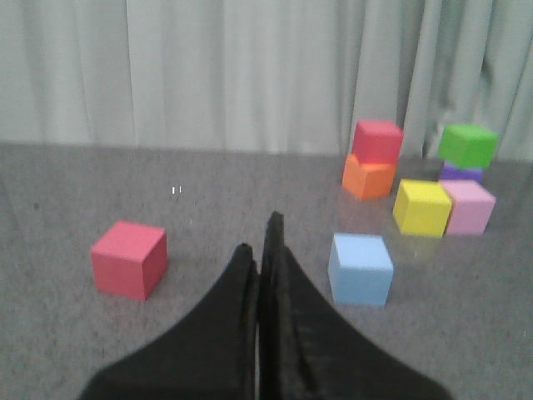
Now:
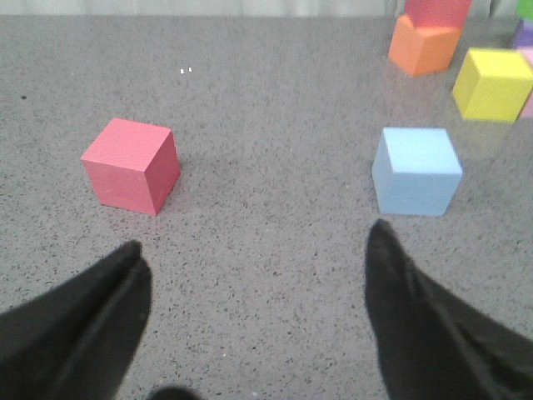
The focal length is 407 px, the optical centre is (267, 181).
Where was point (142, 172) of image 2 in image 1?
[140, 263]
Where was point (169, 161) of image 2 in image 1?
[161, 256]
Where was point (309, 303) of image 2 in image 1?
hidden
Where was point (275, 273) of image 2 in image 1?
hidden
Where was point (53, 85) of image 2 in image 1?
[63, 197]
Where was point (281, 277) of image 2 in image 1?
hidden
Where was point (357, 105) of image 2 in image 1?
[317, 220]
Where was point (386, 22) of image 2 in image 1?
[341, 158]
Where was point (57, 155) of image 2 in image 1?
[62, 252]
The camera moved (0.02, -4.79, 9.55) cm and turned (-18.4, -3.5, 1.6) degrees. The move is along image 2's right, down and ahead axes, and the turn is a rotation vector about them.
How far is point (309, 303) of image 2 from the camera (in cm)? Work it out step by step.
Match in image 1: hidden, so can't triangulate
Depth by eye ≈ 32.8 cm
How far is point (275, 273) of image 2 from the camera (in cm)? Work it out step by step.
Match in image 1: hidden, so can't triangulate
Depth by eye ≈ 34.7 cm
